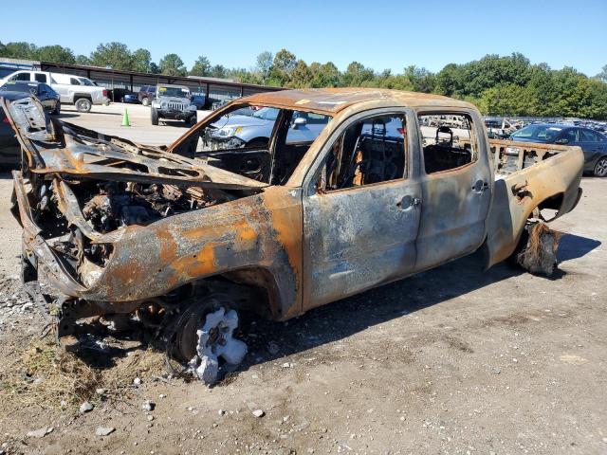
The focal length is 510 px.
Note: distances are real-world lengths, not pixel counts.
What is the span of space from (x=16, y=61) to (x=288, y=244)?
54.2 metres

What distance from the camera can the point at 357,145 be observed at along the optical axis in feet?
15.4

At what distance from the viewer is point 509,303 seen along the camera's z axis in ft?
16.3

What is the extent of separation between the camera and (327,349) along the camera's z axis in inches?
152

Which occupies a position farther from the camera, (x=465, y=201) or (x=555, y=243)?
(x=555, y=243)

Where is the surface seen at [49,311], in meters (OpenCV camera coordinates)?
(-1.61, 0.53, 3.21)

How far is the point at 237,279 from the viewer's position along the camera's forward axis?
3398 mm

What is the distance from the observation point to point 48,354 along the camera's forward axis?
3416 mm

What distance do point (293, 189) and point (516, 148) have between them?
406 centimetres

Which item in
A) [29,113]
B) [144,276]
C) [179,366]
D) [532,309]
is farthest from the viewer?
[532,309]

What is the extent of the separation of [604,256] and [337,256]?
4.75m

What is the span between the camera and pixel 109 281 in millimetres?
2771

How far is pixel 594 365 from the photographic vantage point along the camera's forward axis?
12.7 feet

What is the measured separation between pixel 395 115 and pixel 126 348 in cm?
267

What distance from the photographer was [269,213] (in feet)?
10.6

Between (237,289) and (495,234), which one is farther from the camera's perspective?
(495,234)

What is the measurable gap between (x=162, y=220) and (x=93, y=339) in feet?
4.12

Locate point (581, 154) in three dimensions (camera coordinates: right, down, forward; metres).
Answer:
(3.23, -0.85, 5.87)

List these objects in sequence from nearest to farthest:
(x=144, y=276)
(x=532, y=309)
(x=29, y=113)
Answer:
(x=144, y=276) → (x=29, y=113) → (x=532, y=309)

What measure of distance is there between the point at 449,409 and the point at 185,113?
775 inches

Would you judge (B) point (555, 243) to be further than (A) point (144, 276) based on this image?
Yes

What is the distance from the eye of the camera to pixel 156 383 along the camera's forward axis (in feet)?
10.8

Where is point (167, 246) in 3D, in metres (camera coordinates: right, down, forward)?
(-0.77, 0.11, 2.87)
